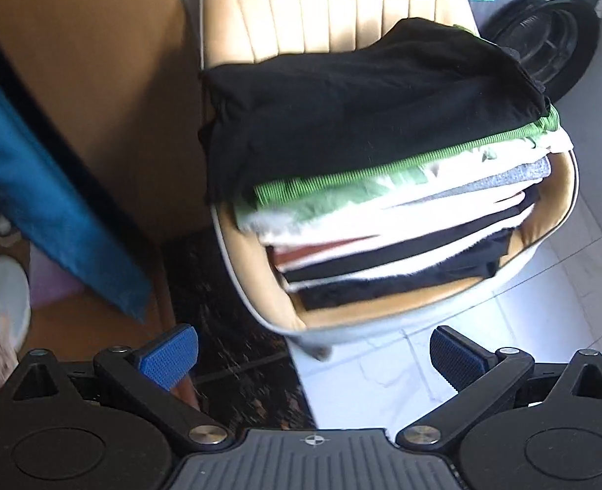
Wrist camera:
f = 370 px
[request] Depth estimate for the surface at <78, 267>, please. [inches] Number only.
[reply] 26.5
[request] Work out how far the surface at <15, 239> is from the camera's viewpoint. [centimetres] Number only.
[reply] 120.4
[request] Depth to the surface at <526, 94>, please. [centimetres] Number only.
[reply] 35.3
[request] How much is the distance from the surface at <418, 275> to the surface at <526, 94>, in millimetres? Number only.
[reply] 294
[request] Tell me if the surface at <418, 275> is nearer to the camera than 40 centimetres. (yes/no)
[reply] No
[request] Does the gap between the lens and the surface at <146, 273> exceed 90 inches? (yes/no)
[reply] No
